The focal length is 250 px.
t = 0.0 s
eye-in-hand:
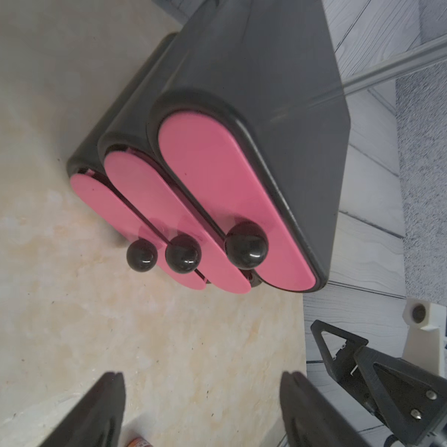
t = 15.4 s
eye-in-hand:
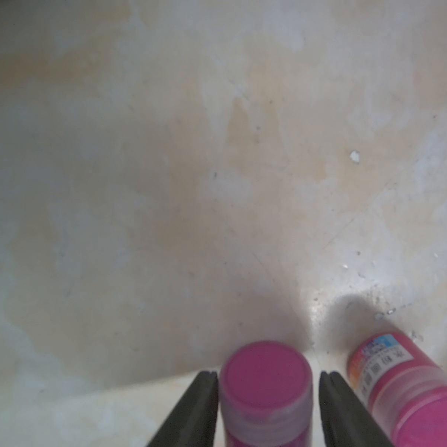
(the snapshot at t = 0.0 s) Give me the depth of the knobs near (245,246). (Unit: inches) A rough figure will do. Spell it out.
Seven inches.
